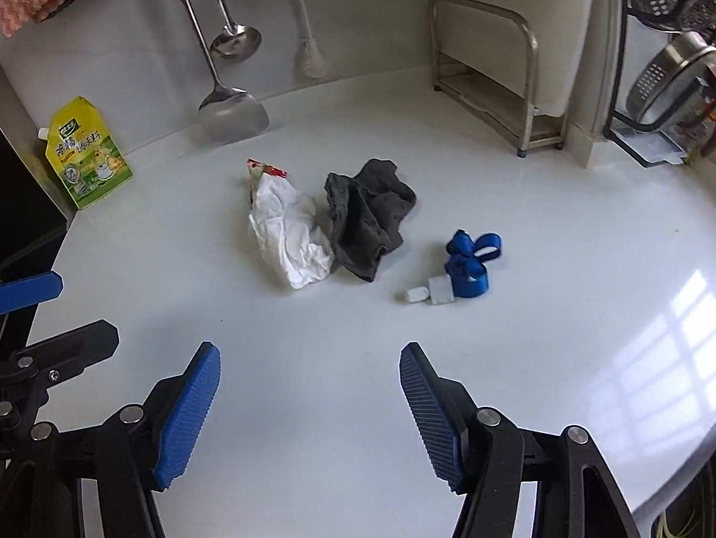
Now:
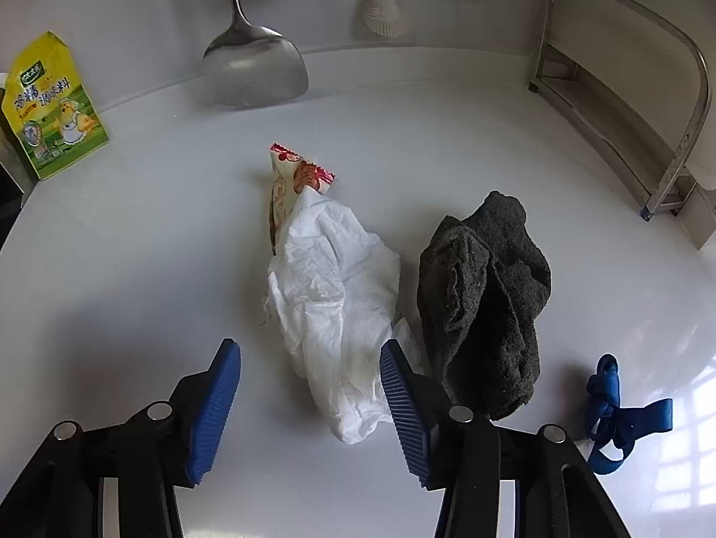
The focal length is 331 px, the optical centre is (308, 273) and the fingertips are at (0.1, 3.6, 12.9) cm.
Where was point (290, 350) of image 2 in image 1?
[261, 245]
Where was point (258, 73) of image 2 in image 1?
[235, 117]
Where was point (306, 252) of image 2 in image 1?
[265, 201]
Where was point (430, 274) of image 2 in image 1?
[327, 201]
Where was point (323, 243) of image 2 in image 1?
[273, 196]
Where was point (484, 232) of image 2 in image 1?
[362, 179]
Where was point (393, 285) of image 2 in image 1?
[311, 212]
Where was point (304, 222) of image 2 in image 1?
[263, 189]
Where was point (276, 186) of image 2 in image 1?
[252, 182]
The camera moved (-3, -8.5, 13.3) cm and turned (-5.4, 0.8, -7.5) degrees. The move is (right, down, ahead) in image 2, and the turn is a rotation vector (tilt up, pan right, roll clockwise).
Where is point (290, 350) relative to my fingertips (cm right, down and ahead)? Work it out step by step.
Match in image 1: (261, 245)
Lens distortion: small
Corrected for the turn = (261, 245) rotated by (5.4, -0.8, 7.5) degrees = (262, 207)
Parallax in y = 207 - 350 = -143 px
Pixels from centre = 207 - 273 = -66 px
Depth = (focal length × move down - pixels from centre × move ahead) / parallax = (331 × (-8.5) - (-66) × 13.3) / (-143) = (-2813.5 - (-877.8)) / (-143) = -1935.7 / (-143) = 13.5 cm
Right of the camera = (x - centre x) × depth / focal length = (290 - 308) × 13.5 / 331 = -0.7 cm
Down from the camera = (y - centre y) × depth / focal length = (350 - 273) × 13.5 / 331 = 3.1 cm
Offset = (right, down, depth) - fingertips = (-0.7, 3.1, 13.5) - (0.1, 3.6, 12.9) = (-0.8, -0.5, 0.6) cm
Would closing now pinch that exact spot? maybe
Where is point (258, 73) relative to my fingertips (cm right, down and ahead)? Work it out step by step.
Match in image 1: (235, 117)
Lens distortion: too large to triangulate
Estimated depth ≈ 25.6 cm
Right of the camera ≈ -4.5 cm
Down from the camera ≈ -17.9 cm
Offset = (right, down, depth) - fingertips = (-4.5, -17.9, 25.6) - (0.1, 3.6, 12.9) = (-4.6, -21.5, 12.7) cm
Would closing now pinch that exact spot? no
